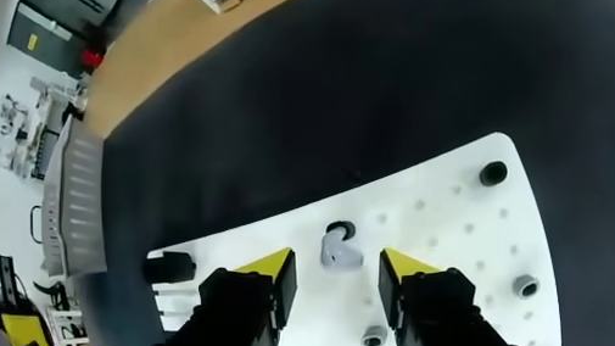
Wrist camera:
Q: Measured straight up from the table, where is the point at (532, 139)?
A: It's 0.0 inches up.
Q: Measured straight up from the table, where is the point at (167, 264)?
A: Its height is 1.1 inches.
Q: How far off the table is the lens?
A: It's 5.4 inches up.
